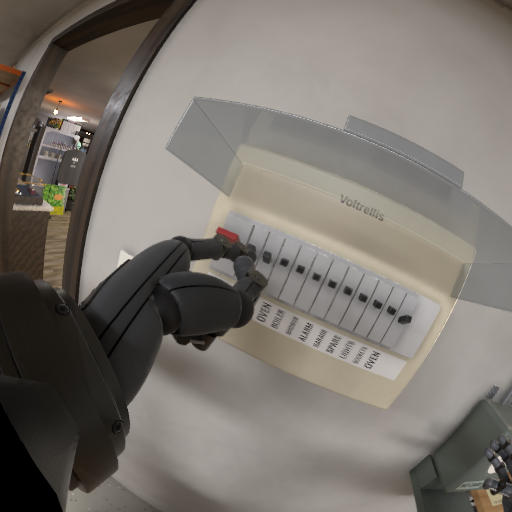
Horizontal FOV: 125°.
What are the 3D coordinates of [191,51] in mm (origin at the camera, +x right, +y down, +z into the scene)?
(-134, -424, 341)

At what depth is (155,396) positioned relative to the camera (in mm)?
432

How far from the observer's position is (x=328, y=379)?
9.87 inches

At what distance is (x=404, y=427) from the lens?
0.949ft

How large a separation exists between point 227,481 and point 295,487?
0.18 metres

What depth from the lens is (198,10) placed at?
1.077 ft

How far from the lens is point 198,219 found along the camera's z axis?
1.183 ft

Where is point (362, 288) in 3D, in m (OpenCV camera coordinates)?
(0.109, 0.033, 0.222)

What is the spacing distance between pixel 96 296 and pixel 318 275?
0.20 meters

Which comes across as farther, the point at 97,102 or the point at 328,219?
the point at 97,102

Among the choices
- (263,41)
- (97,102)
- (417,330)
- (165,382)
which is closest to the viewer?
(417,330)

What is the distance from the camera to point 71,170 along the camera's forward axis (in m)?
3.39

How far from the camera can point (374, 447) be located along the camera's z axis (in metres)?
0.31

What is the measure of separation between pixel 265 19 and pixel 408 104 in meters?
0.32

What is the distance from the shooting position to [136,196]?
15.51 inches

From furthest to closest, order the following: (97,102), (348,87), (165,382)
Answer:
(97,102), (165,382), (348,87)

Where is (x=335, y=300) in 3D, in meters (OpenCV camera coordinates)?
(0.083, 0.046, 0.231)

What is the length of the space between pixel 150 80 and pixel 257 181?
39.4 cm

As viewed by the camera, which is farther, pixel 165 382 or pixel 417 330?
pixel 165 382

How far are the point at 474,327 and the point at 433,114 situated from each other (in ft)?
1.14

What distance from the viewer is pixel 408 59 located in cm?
23.7

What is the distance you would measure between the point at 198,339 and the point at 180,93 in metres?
0.44

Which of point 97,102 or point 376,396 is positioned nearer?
point 376,396
